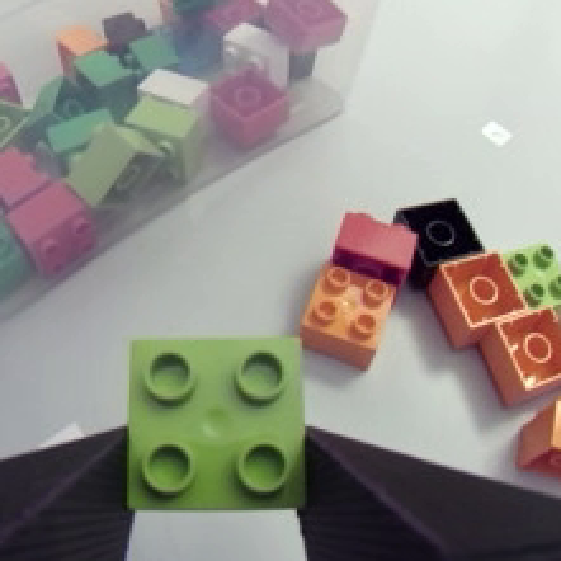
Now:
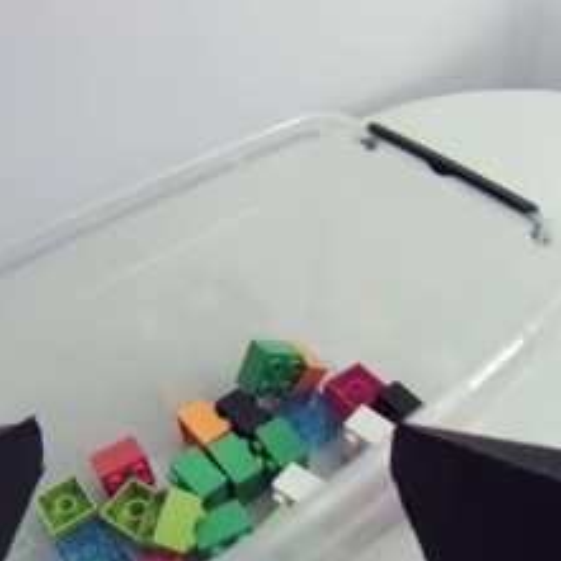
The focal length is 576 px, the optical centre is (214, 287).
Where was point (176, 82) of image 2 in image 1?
out of view
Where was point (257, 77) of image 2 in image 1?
out of view
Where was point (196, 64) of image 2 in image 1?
out of view
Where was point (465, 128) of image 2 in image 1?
out of view
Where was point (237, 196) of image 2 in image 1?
out of view
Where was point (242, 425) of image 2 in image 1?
[120, 42]
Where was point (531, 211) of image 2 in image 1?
out of view
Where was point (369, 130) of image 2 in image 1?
out of view
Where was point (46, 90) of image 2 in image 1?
out of view
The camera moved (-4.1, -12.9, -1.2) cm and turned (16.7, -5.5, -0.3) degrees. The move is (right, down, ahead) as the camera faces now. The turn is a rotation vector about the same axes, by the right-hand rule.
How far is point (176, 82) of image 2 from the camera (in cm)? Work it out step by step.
In image 1: out of view, so can't triangulate
Depth ≈ 54.6 cm
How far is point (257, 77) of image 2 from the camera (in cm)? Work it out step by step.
In image 1: out of view, so can't triangulate
Depth ≈ 59.6 cm
